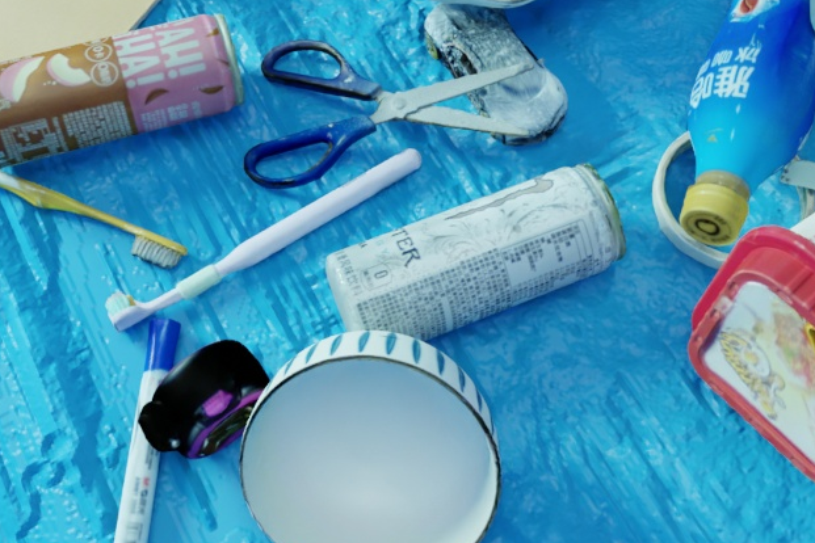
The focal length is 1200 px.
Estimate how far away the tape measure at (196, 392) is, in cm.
58.3
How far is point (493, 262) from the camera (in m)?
0.588
